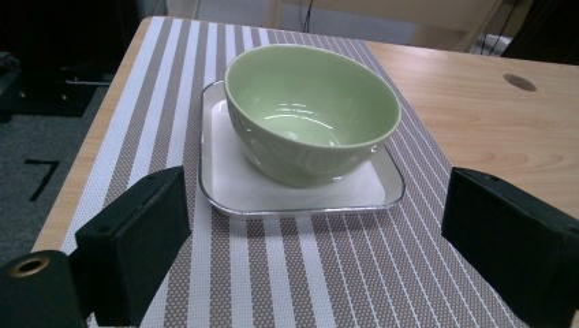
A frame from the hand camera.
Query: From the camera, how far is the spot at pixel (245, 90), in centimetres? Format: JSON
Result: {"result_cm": 22.4}
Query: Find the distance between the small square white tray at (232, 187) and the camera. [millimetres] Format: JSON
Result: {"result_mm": 214}
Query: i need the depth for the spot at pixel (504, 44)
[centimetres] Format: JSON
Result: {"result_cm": 167.0}
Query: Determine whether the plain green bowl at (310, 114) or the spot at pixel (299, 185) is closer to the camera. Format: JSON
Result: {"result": "spot at pixel (299, 185)"}
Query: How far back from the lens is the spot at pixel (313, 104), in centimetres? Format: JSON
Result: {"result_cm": 26.2}
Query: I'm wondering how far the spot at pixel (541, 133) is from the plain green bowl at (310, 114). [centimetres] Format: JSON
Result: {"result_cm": 29.9}
